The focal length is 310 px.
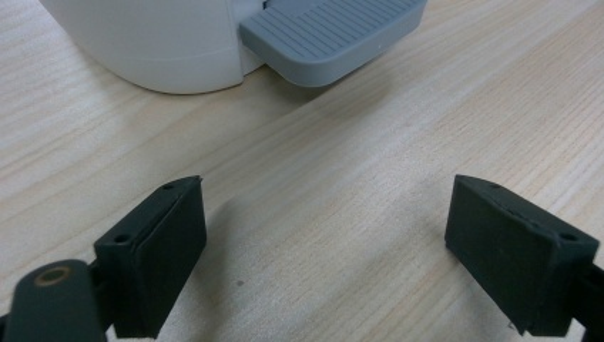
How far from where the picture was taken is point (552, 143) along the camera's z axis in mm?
130

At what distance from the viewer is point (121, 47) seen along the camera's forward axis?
0.385 feet

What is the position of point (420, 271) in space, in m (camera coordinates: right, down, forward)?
(0.040, 0.033, 0.103)

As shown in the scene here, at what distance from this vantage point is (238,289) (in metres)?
0.10

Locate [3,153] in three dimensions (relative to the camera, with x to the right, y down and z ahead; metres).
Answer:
(-0.118, -0.007, 0.121)

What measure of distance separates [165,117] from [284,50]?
0.198 feet

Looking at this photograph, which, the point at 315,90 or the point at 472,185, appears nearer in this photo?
the point at 472,185

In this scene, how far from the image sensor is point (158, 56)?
118 millimetres

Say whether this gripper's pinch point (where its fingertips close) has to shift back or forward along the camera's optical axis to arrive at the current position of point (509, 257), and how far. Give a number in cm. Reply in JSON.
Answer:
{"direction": "back", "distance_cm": 4.4}

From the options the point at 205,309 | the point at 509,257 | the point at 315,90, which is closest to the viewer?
the point at 509,257

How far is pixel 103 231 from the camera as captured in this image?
0.11m

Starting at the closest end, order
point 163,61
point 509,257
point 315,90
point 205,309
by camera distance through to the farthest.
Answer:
1. point 509,257
2. point 205,309
3. point 163,61
4. point 315,90

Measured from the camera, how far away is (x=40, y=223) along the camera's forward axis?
108 millimetres

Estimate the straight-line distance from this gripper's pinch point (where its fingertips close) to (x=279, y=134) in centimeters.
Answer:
3.3

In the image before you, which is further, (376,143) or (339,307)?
(376,143)

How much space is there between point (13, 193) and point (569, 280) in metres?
0.17

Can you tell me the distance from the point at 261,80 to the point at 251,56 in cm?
1.3

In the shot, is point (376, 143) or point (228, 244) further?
point (376, 143)

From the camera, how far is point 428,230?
0.11 meters

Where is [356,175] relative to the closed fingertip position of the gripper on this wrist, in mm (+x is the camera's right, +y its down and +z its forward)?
(12, -6, 6)

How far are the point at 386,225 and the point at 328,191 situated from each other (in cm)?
2.4

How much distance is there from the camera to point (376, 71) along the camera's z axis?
14.7 centimetres

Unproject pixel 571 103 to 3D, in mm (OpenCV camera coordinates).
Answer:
(124, -31, 141)

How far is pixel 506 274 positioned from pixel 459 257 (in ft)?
0.07

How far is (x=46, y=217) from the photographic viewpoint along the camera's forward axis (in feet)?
0.36

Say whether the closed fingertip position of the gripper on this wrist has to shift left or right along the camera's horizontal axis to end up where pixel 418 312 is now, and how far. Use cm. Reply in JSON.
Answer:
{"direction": "right", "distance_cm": 2.7}

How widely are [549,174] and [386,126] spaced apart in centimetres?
6.6
